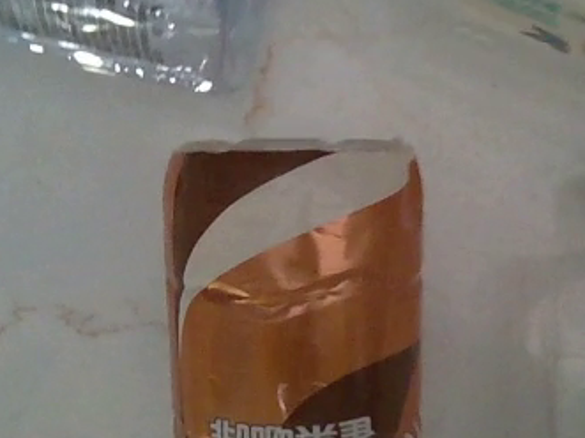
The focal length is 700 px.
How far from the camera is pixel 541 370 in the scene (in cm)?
17.9

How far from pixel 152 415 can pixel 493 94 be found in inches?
5.14

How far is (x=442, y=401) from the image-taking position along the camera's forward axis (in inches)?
7.37

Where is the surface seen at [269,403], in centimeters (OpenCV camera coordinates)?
(-0.4, 3.6, 13.3)

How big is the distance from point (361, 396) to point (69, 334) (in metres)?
0.098

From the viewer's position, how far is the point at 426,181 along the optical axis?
0.630ft

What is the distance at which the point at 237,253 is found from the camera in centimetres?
13.4

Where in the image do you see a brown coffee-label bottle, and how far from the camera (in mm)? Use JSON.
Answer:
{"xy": [296, 421], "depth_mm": 133}

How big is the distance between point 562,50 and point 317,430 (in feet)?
0.388

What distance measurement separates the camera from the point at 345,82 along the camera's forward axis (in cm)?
19.6

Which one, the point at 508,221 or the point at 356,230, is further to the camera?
the point at 508,221

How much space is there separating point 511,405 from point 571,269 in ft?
0.135

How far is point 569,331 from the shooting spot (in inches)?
6.17

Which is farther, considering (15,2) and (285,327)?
(15,2)

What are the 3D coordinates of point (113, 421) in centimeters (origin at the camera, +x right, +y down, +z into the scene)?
(-5.0, 5.7, 19.4)

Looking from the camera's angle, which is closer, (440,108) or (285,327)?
(285,327)

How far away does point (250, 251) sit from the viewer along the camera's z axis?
5.25 inches

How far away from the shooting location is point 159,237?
0.197 metres
